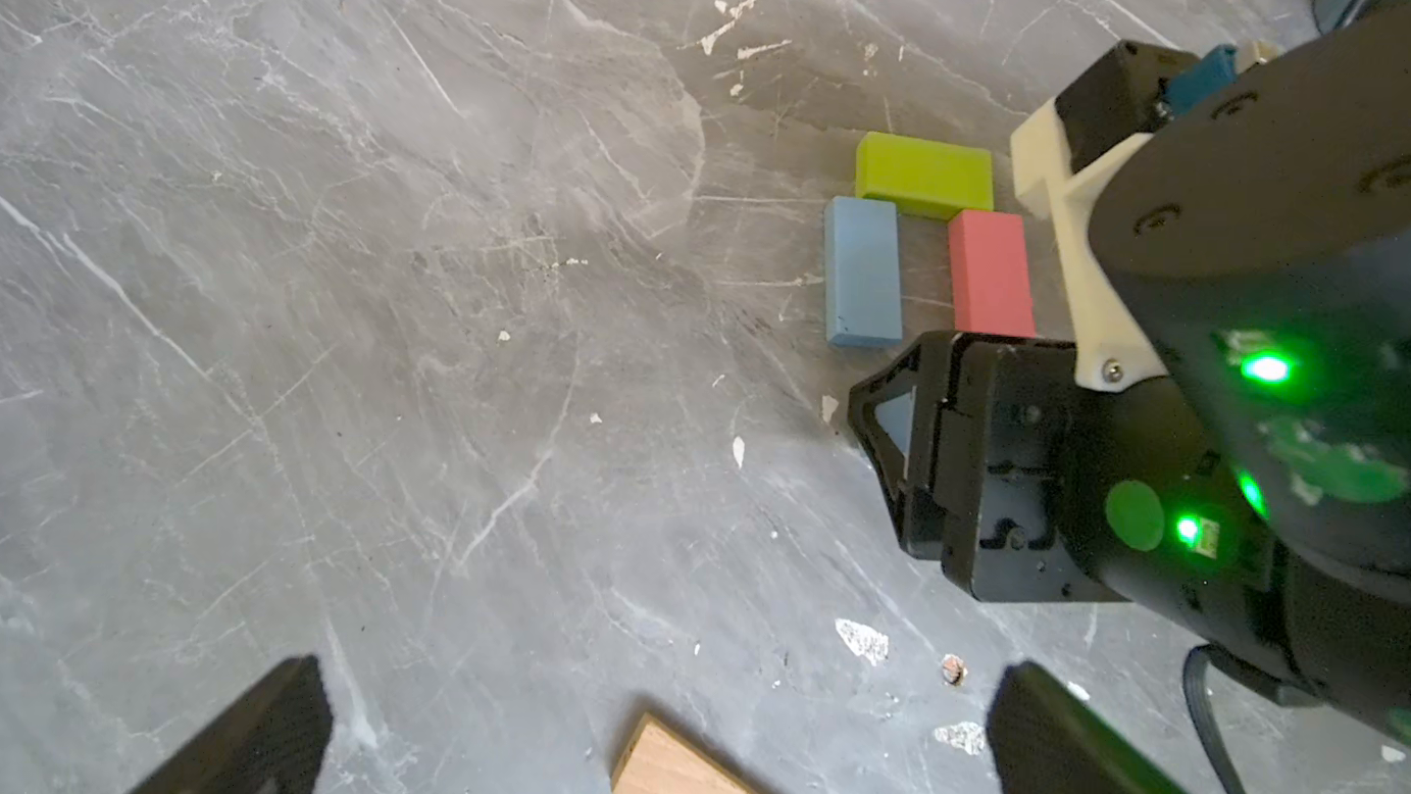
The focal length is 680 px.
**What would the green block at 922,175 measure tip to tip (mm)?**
Estimated 64 mm.

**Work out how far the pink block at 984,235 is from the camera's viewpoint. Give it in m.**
Its depth is about 0.305 m.

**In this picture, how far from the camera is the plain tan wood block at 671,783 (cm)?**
Its depth is about 23.3 cm.

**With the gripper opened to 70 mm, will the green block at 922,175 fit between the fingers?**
yes

